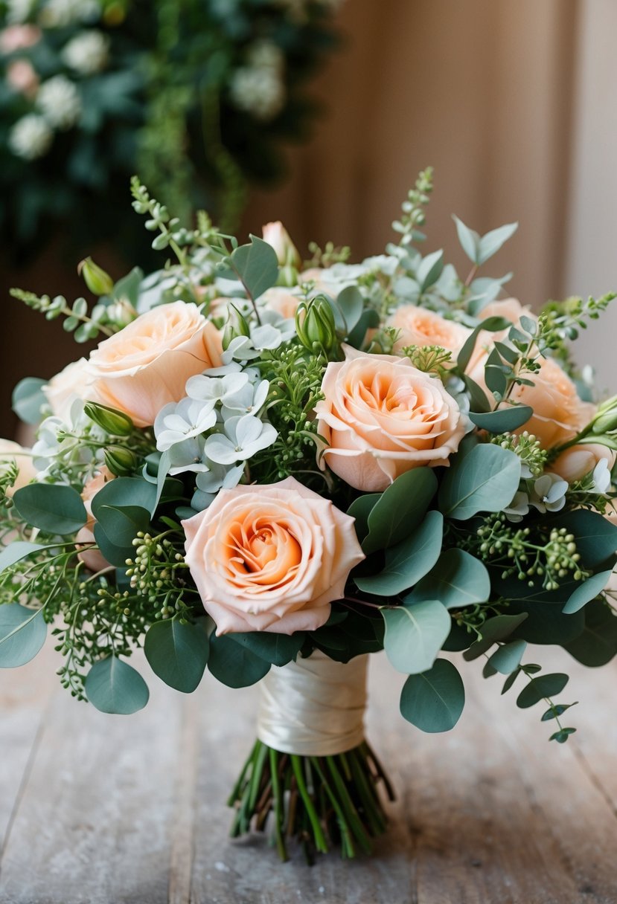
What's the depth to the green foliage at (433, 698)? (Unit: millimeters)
599
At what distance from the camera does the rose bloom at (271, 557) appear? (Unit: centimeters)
56.4
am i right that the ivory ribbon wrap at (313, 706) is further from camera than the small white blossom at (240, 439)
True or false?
True
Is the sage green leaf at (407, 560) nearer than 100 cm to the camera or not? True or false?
True
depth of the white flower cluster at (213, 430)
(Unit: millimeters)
600
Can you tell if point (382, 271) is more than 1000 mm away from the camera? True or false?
False
